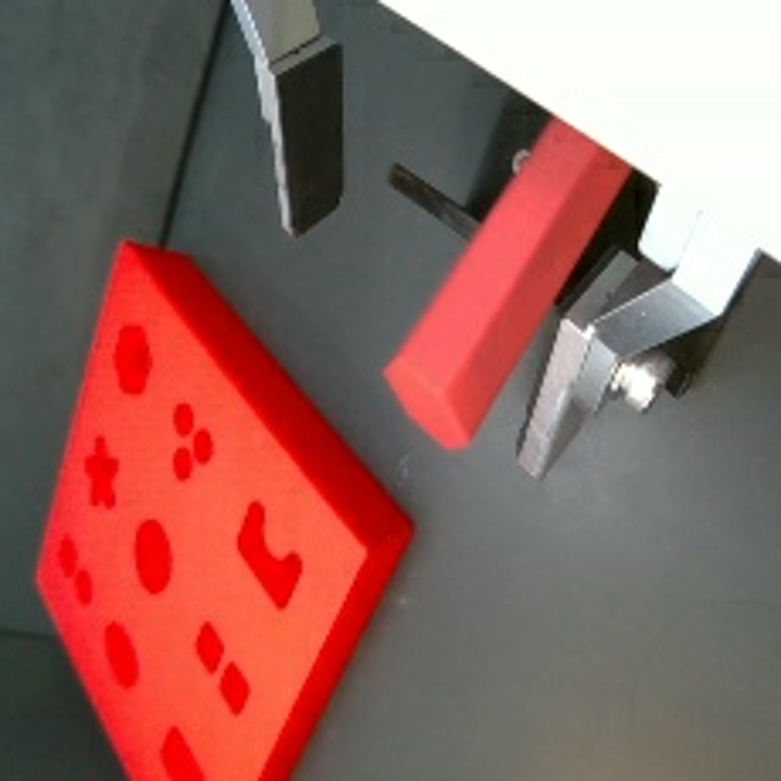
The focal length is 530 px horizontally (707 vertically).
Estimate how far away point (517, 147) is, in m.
0.248
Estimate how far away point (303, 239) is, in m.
0.326
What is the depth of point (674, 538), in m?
0.227
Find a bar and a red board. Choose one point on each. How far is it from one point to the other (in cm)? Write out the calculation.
Bar: at (500, 286), depth ≈ 16.2 cm
Red board: at (195, 541), depth ≈ 31.6 cm
Offset in the image plane ≈ 17.0 cm
Depth offset = 31.6 - 16.2 = 15.4 cm
Straight-line distance = √(offset in the image plane² + depth offset²) = √(17.0² + 15.4²) = 22.9 cm
